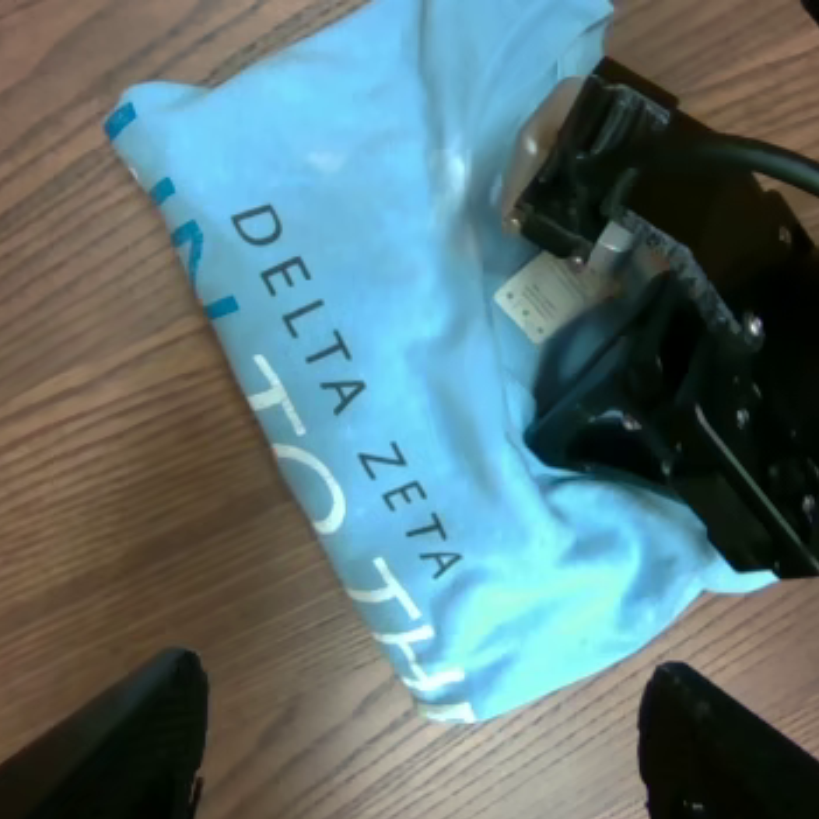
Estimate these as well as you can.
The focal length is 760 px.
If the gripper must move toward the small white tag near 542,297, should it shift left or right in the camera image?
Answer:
Right
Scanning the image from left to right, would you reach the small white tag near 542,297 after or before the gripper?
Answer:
After
